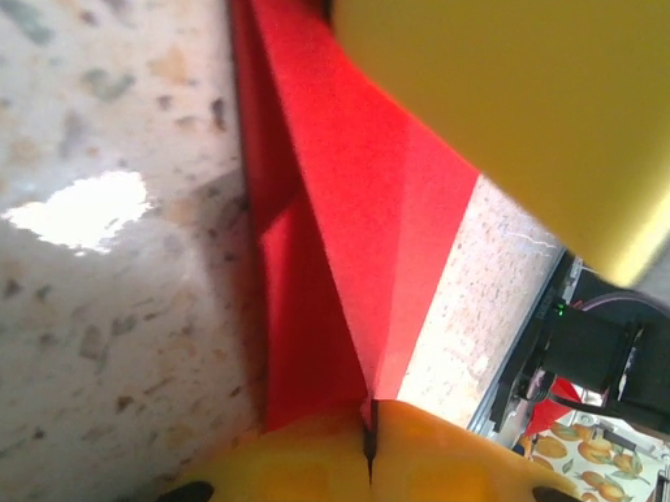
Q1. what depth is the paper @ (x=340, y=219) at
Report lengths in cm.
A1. About 7.2 centimetres.

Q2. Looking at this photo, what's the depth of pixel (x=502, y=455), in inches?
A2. 2.7 inches from the camera.

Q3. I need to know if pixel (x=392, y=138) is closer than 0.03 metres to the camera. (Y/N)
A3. N

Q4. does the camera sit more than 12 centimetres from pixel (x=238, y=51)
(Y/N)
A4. N

